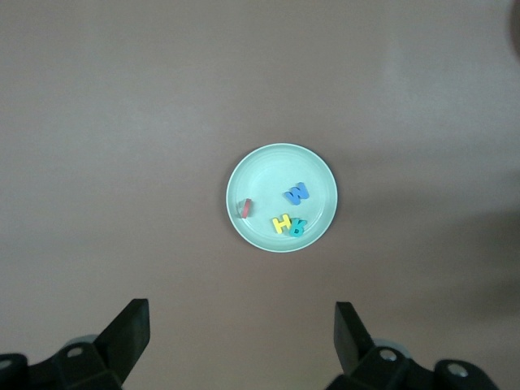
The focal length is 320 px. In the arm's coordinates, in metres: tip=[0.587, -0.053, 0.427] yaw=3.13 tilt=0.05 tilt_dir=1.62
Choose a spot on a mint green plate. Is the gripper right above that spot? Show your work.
Mint green plate: pixel (273, 168)
Where the gripper would land: (256, 199)
Gap right in the picture ≈ 0.033 m
Gap up in the picture ≈ 0.057 m
Picture right, in the arm's axes = (cos(yaw), sin(yaw)) = (cos(3.13), sin(3.13)) = (-1.000, 0.012)
Picture up, in the arm's axes = (-sin(yaw), cos(yaw)) = (-0.012, -1.000)
Move = gap right · picture right + gap up · picture up = 0.033 · (-1.000, 0.012) + 0.057 · (-0.012, -1.000) = (-0.034, -0.057) m
Goal = tip + move = (0.587, -0.053) + (-0.034, -0.057) = (0.553, -0.110) m
Distance to move = √((-0.034)² + (-0.057)²) = 0.066 m
Lined up (within 0.02 m)? 0.066 ≥ 0.02, so no
